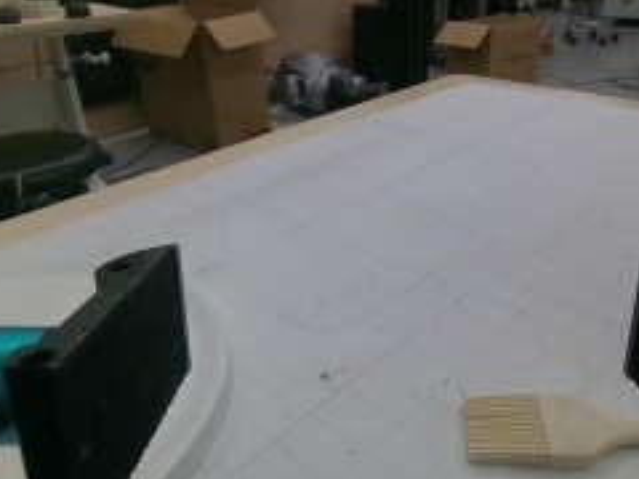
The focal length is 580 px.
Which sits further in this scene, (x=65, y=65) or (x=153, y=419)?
(x=65, y=65)

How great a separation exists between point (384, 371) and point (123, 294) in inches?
7.36

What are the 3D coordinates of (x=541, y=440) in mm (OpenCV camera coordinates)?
(83, 75, 210)

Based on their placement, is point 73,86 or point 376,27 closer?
point 73,86

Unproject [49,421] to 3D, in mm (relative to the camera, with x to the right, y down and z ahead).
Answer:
(-30, 20, 66)

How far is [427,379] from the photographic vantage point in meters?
0.25

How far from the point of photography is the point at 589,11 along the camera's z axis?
16.655 ft

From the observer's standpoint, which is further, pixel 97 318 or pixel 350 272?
pixel 350 272

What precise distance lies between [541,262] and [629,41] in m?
4.86

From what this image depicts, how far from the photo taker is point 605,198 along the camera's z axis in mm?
394

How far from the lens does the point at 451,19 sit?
386.9 cm

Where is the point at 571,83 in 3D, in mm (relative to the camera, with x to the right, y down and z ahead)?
(1481, -916, 3325)

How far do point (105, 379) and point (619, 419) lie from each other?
210mm

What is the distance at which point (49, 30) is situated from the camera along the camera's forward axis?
1.44 m

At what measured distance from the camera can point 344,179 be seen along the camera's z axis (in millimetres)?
447

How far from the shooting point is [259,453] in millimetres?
217

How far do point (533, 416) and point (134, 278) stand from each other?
7.30 inches

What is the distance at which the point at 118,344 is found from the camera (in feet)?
0.26

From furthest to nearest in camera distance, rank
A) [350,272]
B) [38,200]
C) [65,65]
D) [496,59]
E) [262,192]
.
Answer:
[496,59], [65,65], [38,200], [262,192], [350,272]

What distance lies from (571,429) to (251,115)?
7.877 ft

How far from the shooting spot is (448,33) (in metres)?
3.02

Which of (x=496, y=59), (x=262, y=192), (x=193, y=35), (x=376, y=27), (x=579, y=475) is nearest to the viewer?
(x=579, y=475)

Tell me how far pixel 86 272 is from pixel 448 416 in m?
0.21
